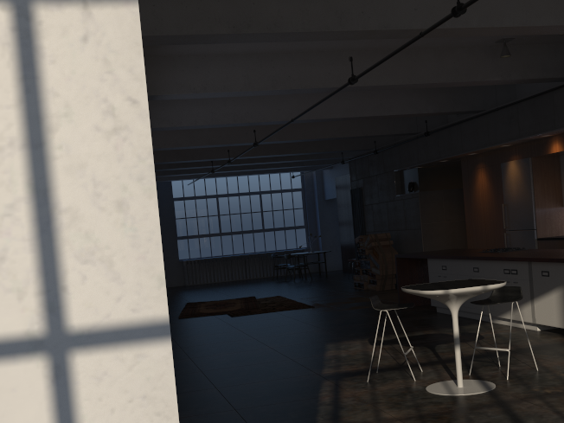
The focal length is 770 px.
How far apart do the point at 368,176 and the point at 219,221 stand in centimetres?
824

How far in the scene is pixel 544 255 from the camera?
9612 millimetres

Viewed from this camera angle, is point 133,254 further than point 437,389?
No

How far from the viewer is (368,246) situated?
58.0 ft

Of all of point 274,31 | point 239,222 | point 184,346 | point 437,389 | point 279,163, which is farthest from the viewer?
point 239,222

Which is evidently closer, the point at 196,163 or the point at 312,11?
the point at 312,11

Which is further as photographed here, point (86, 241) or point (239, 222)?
point (239, 222)

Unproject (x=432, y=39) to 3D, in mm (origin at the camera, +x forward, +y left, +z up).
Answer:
(10575, -2032, 2324)

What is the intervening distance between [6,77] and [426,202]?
15.8 m

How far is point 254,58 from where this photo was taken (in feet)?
34.3

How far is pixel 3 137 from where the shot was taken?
1.36 meters

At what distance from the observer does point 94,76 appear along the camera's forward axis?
1.41 metres

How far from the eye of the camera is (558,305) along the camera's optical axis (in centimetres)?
911

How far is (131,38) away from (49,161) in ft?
0.88

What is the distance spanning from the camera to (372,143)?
19976 millimetres

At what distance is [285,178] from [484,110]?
43.3 ft

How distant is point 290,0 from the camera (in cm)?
755

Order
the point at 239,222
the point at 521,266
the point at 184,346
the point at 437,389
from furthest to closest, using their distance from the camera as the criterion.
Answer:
the point at 239,222 > the point at 184,346 > the point at 521,266 > the point at 437,389

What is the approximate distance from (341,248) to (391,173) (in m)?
7.63

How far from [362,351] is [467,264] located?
2793 millimetres

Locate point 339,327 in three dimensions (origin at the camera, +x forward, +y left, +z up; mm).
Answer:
(11745, -891, -1792)

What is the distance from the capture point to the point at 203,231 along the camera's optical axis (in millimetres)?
26354

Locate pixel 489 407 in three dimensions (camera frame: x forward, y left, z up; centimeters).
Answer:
(606, -167, -158)
